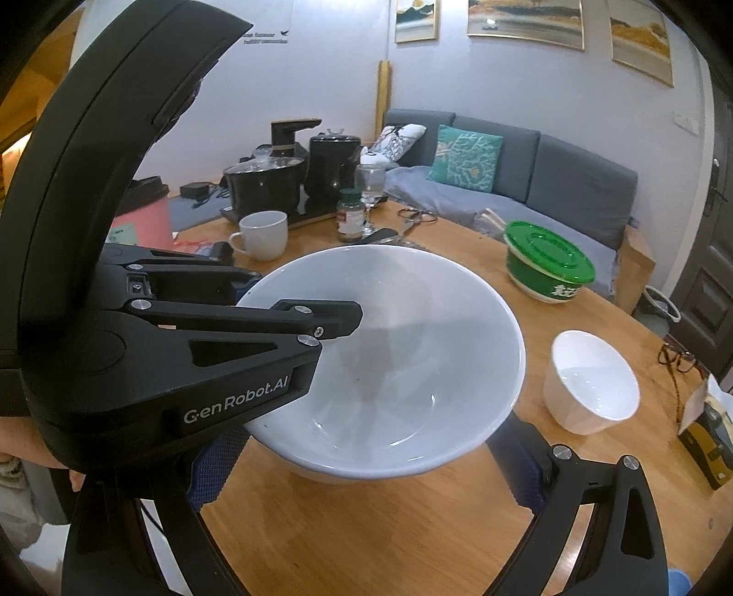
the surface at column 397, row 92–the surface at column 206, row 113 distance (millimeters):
1431
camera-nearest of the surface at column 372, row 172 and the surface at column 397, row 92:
surface at column 372, row 172
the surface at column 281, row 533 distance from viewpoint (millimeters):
146
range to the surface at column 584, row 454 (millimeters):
189
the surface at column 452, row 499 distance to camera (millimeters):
173
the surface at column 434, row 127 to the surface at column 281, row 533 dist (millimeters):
2033
